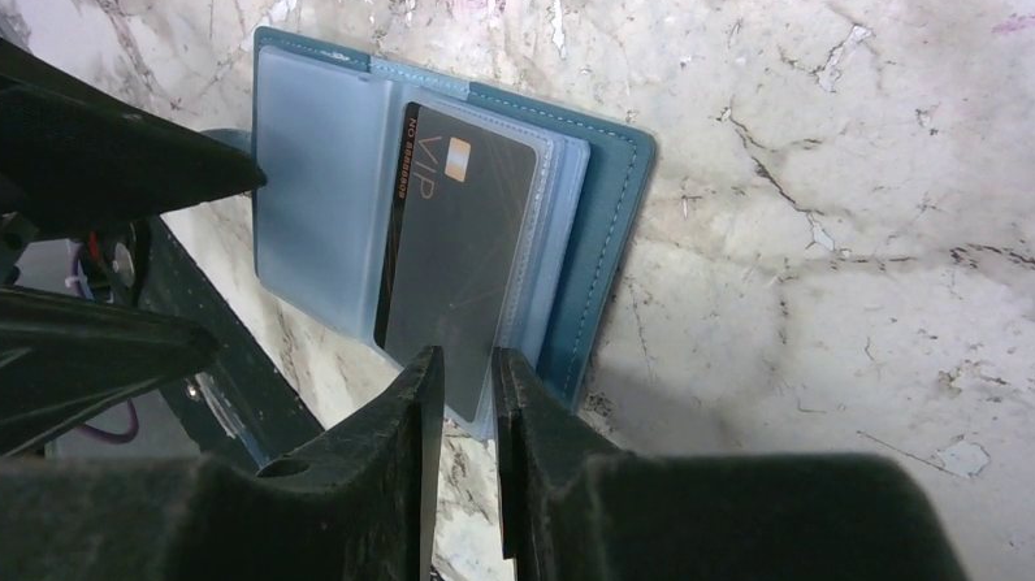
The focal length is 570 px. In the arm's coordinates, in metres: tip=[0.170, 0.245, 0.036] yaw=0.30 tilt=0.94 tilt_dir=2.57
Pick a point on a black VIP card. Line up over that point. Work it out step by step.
Black VIP card: at (466, 169)
Where the gripper would land: (529, 334)
Offset right in the image ~ -0.013 m
Offset up in the image ~ 0.048 m
Image right, in the arm's axes = (cos(yaw), sin(yaw)) = (cos(0.30), sin(0.30)) = (0.955, 0.296)
Image up, in the arm's axes = (-sin(yaw), cos(yaw)) = (-0.296, 0.955)
Move = offset right * image right + offset up * image up = -0.013 * (0.955, 0.296) + 0.048 * (-0.296, 0.955) = (-0.027, 0.042) m
Target = tip + move = (0.170, 0.245) + (-0.027, 0.042) = (0.143, 0.287) m
Length of the move = sqrt((-0.027)**2 + 0.042**2) = 0.050 m
Already lined up (within 0.02 m)? 0.050 >= 0.02, so no
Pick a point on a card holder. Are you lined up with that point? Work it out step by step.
Card holder: at (332, 100)
Where the gripper would land: (529, 334)
Offset right in the image ~ -0.072 m
Offset up in the image ~ 0.071 m
Image right, in the arm's axes = (cos(yaw), sin(yaw)) = (cos(0.30), sin(0.30)) = (0.955, 0.296)
Image up, in the arm's axes = (-sin(yaw), cos(yaw)) = (-0.296, 0.955)
Move = offset right * image right + offset up * image up = -0.072 * (0.955, 0.296) + 0.071 * (-0.296, 0.955) = (-0.090, 0.046) m
Target = tip + move = (0.170, 0.245) + (-0.090, 0.046) = (0.080, 0.291) m
Length of the move = sqrt((-0.090)**2 + 0.046**2) = 0.101 m
Lined up (within 0.02 m)? 0.101 >= 0.02, so no
